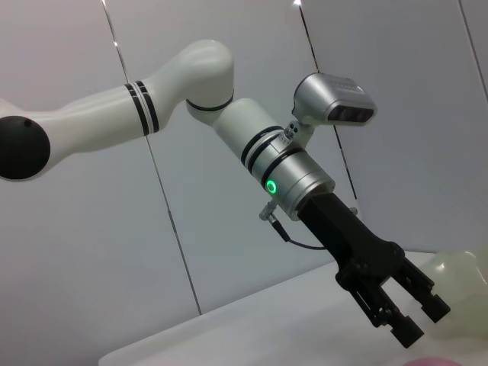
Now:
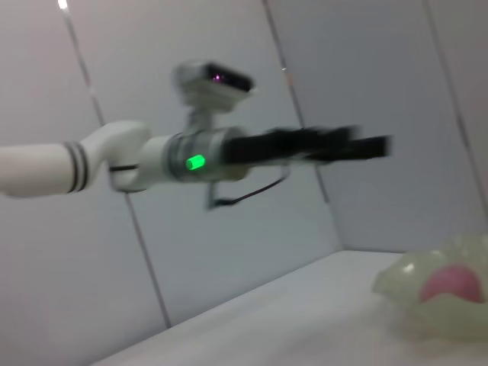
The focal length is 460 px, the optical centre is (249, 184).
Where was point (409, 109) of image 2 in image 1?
[445, 108]
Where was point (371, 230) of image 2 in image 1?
[401, 227]
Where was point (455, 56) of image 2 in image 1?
out of view
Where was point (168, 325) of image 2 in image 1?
[200, 312]
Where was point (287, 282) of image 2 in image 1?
[316, 276]
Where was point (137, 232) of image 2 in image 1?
[171, 222]
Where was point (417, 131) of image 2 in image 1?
[452, 130]
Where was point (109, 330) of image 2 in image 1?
[142, 315]
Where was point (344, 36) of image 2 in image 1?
[380, 33]
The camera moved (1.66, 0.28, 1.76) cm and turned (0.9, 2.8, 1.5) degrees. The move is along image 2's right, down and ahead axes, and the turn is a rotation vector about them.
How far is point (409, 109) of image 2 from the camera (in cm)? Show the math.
In image 1: (445, 108)
Lens distortion: small
With the camera's turn undone = (445, 108) rotated by (-0.9, -2.8, -1.5) degrees = (417, 112)
Parallax in x = 417 - 409 = 8 px, too small to triangulate
Depth ≈ 72.0 cm
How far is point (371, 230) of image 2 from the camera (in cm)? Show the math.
In image 1: (401, 227)
Lens distortion: small
With the camera's turn undone = (401, 227) rotated by (-0.9, -2.8, -1.5) degrees = (378, 230)
Parallax in x = 378 - 371 = 7 px, too small to triangulate
Depth ≈ 90.1 cm
